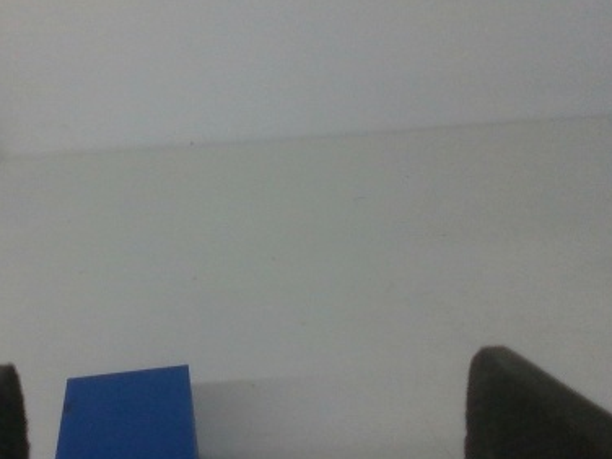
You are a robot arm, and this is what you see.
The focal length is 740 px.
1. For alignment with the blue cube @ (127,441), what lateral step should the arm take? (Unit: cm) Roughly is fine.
4cm left or so.
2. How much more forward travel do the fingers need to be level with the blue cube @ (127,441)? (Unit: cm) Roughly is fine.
Around 13cm to go.
